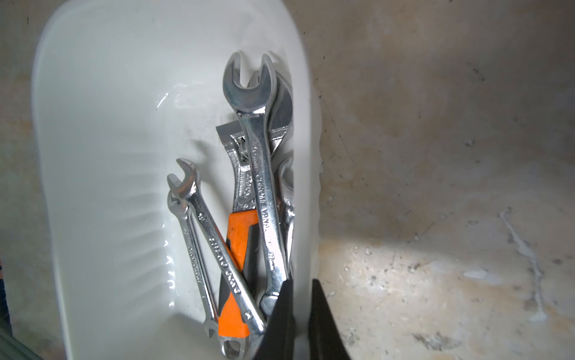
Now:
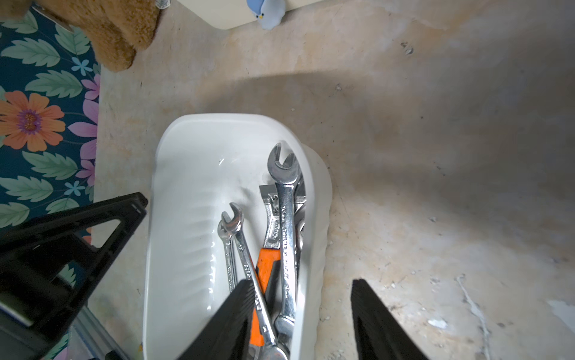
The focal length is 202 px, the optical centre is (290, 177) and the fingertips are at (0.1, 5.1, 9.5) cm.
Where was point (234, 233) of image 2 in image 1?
[189, 199]
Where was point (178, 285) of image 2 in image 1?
[120, 283]
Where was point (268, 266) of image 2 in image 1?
[242, 234]
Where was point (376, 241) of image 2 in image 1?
[392, 185]
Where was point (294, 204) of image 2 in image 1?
[269, 141]
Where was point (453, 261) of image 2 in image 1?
[496, 193]
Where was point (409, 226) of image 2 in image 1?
[437, 158]
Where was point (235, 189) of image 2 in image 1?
[184, 144]
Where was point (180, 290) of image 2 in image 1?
[124, 288]
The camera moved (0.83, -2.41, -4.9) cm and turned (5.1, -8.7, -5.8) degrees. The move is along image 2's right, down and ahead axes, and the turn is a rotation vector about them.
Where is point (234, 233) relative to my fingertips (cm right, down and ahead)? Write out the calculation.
In image 1: (189, 199)
Lens distortion: small, but non-square pixels can throw off triangulation
Depth by eye ≈ 19.9 cm
Right of the camera ≈ -5.5 cm
Down from the camera ≈ 5.1 cm
From the fingertips = (right, down, depth) - fingertips = (-5.5, 5.1, 19.9) - (0.1, 5.1, 9.5) = (-5.6, 0.0, 10.4) cm
Is that point where the fingertips would close? no
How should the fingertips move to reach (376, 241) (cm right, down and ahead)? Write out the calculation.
In image 1: (392, 185)
Lens distortion: small
Without the rotation = (392, 185) rotated by (-5.1, 8.7, 5.8) degrees = (433, 218)
Shift in x = 433 - 376 = 57 px
Pixels from centre = 433 - 290 = 143 px
Depth = (focal length * move right - pixels from centre * move ahead) / shift = (202 * 0.83 - 143 * (-4.9)) / 57 = (167.66 - (-700.7)) / 57 = 868.36 / 57 = 15.2 cm
Right of the camera ≈ 6.5 cm
Down from the camera ≈ 4.5 cm
From the fingertips = (right, down, depth) - fingertips = (6.5, 4.5, 15.2) - (0.1, 5.1, 9.5) = (6.4, -0.6, 5.7) cm
Is that point where the fingertips would close? no
